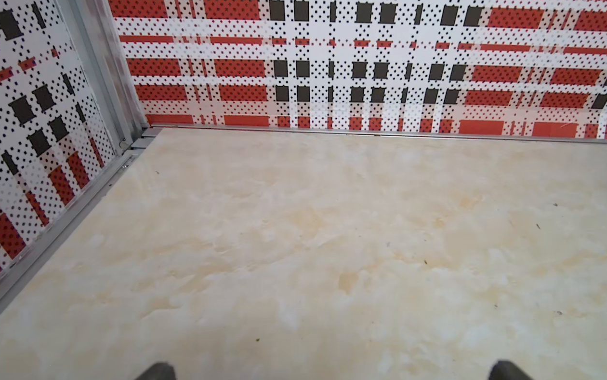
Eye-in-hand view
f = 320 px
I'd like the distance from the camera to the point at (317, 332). Roughly 0.223 metres.
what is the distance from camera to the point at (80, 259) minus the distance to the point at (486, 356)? Roughly 0.084 metres.
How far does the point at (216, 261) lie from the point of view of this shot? Roughly 0.280 metres.
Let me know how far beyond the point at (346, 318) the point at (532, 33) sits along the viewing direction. Roughly 0.177 metres.
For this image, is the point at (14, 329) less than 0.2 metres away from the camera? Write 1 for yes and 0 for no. 0
